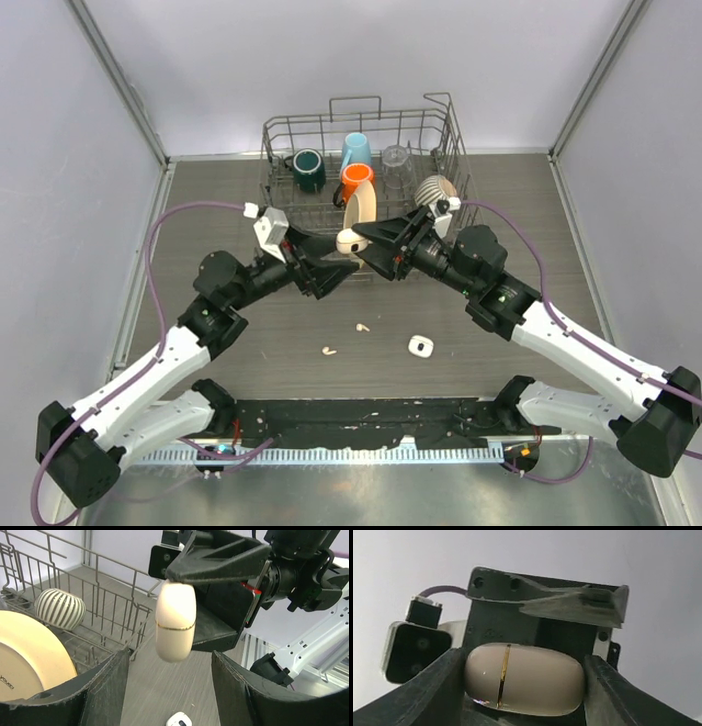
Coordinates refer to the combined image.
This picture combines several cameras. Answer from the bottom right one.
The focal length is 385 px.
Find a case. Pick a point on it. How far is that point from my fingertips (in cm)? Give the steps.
Where the fingertips would meet: pixel (524, 663), depth ~ 14.9 cm
Case: pixel (540, 681), depth ~ 13.0 cm
Ahead = object depth - fingertip depth = 13.0 - 14.9 = -1.9 cm
Right of the fingertips ~ 0.6 cm
Down from the fingertips ~ 0.4 cm
Total distance = sqrt(ahead**2 + right**2 + down**2) = sqrt((-1.9)**2 + 0.6**2 + 0.4**2) = 2.0 cm
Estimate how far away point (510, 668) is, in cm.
13.1
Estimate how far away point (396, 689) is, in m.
0.100
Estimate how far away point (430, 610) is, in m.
0.277
